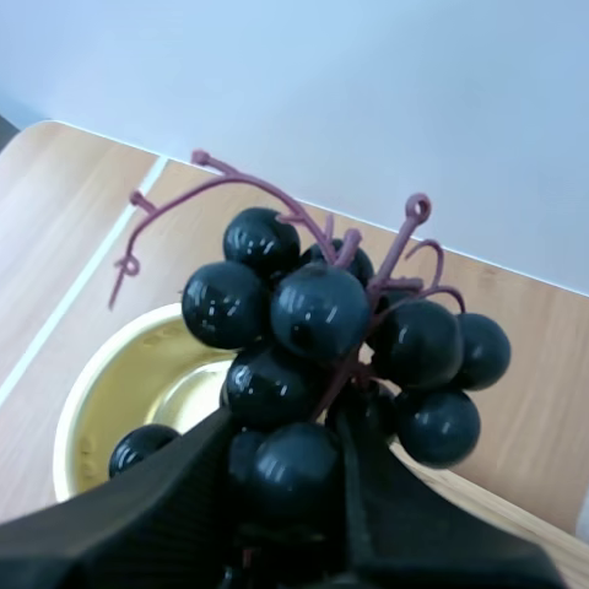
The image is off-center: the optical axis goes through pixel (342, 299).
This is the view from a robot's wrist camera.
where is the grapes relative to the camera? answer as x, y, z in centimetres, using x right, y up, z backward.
[-0.3, -1.1, -10.5]
